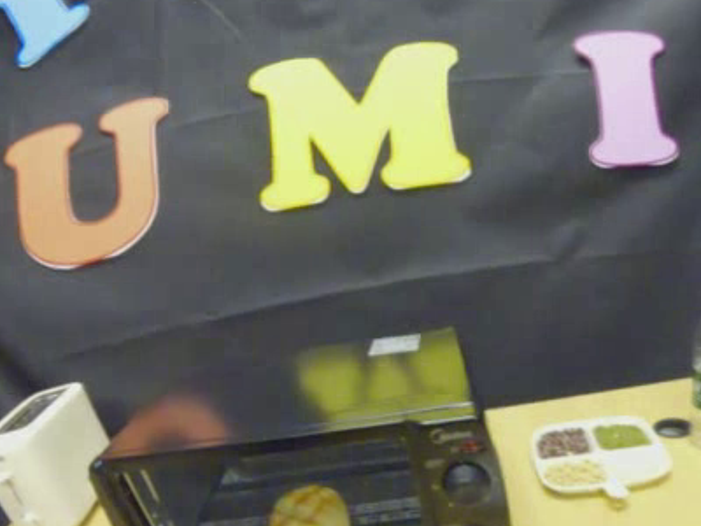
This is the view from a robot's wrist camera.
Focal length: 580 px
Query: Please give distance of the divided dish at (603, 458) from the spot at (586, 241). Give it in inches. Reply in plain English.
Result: The estimated distance from the spot at (586, 241) to the divided dish at (603, 458) is 18.7 inches.
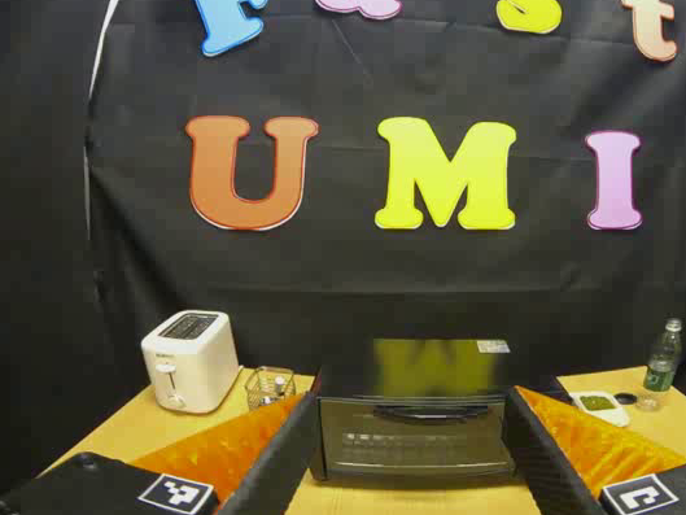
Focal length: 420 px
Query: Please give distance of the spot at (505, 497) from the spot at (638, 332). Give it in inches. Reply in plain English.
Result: The estimated distance from the spot at (638, 332) to the spot at (505, 497) is 27.6 inches.
